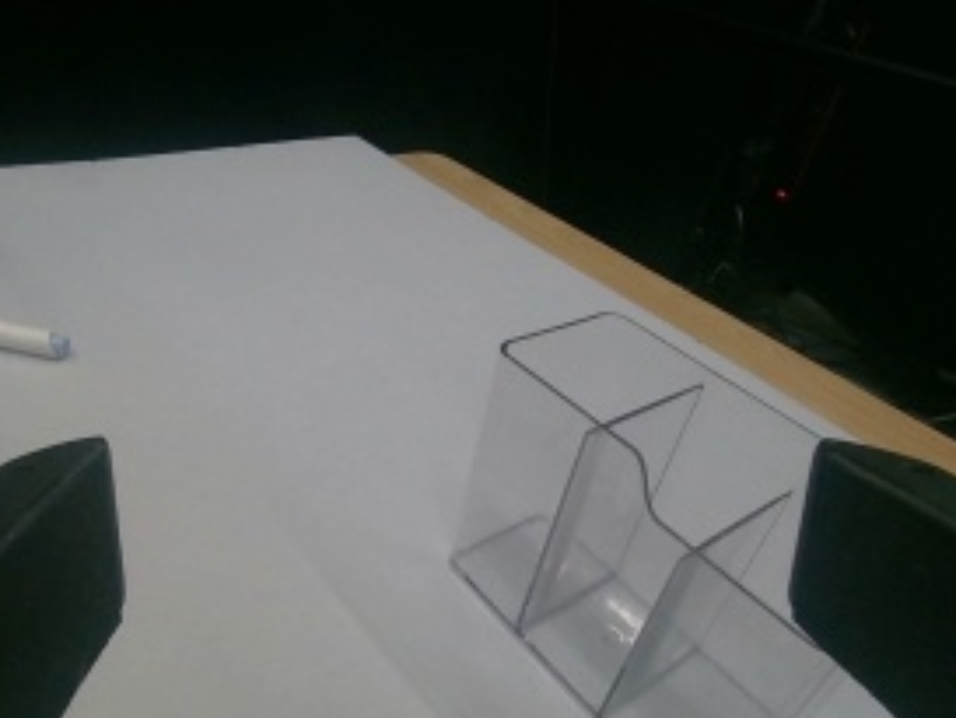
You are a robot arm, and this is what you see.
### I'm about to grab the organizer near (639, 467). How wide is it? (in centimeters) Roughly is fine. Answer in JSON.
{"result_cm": 12}

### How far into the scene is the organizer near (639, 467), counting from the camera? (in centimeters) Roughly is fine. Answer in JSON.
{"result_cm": 21}

